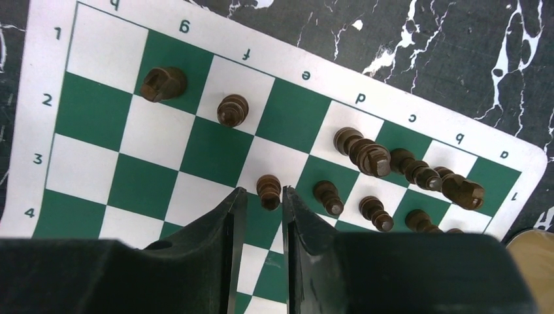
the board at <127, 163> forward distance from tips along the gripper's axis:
2.8 centimeters
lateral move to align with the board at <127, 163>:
left: 8.4 centimeters
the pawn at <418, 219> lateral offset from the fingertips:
right: 10.5 centimeters
